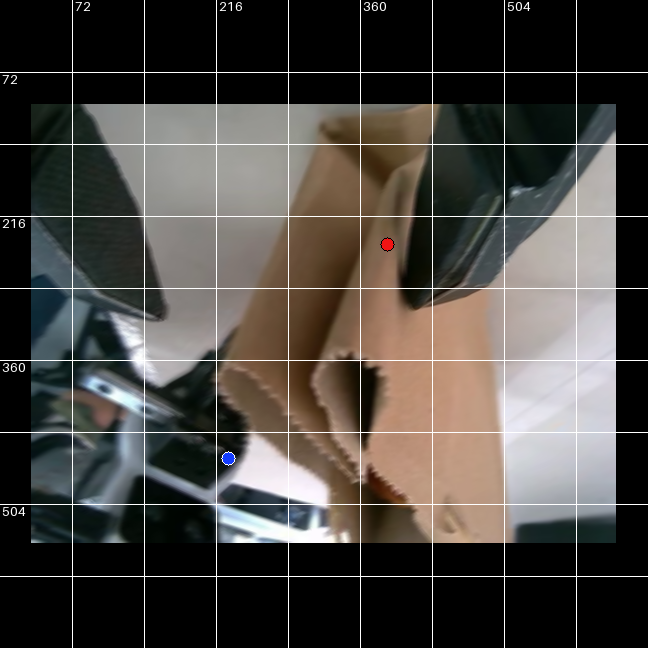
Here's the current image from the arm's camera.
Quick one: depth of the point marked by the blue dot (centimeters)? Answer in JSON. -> {"value_cm": 16.8}
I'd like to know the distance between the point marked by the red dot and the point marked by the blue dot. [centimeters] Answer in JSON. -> {"value_cm": 13.0}
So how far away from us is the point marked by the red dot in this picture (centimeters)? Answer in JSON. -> {"value_cm": 8.7}
